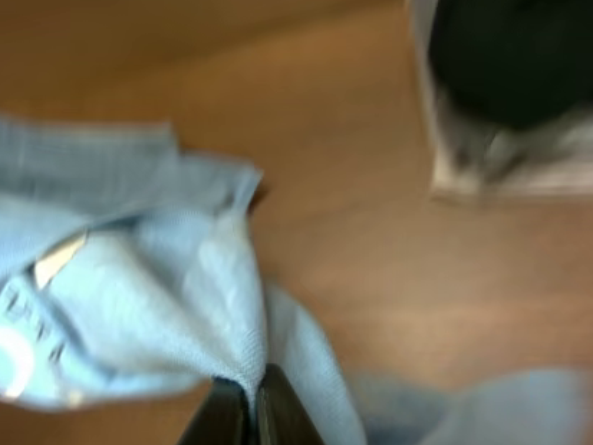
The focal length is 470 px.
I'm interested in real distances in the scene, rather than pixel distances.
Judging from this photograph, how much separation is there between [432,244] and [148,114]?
410mm

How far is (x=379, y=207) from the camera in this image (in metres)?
0.496

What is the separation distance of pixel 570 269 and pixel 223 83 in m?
0.443

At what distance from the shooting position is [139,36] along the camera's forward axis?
60.2cm

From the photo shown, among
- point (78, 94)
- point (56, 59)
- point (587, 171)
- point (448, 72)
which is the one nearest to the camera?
point (448, 72)

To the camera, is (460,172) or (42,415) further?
(42,415)

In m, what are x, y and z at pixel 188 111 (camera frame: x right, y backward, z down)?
(-0.145, -0.609, -0.149)

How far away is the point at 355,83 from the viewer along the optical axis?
0.556m

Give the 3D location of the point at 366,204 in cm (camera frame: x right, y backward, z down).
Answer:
(7.2, -50.0, -1.9)

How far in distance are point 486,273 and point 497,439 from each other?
0.140m

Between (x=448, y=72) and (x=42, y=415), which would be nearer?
(x=448, y=72)

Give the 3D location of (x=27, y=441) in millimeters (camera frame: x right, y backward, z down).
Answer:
(-308, -505, 252)

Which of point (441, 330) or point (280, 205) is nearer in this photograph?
point (441, 330)

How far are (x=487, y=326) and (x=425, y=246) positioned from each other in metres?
0.090

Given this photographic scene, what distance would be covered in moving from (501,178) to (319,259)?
0.189 meters

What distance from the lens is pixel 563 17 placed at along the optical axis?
367 mm

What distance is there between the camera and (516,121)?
0.377 meters

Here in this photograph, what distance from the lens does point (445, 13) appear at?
384 millimetres

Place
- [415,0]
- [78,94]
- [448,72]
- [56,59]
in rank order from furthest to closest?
1. [78,94]
2. [56,59]
3. [415,0]
4. [448,72]

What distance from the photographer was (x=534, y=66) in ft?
1.176

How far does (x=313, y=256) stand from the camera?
1.623ft

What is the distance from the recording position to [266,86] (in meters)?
0.590

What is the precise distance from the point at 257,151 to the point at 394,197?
171 mm
